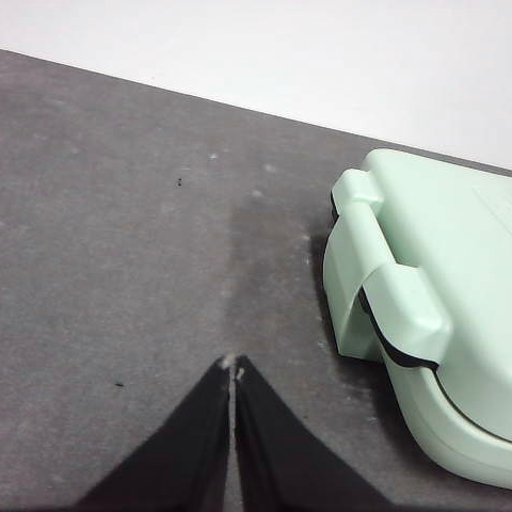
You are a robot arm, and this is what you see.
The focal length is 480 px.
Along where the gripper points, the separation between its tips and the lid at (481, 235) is 171 mm.
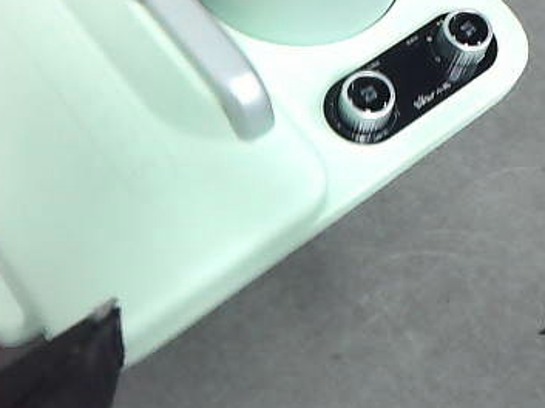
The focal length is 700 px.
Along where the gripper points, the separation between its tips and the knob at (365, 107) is 300 mm.
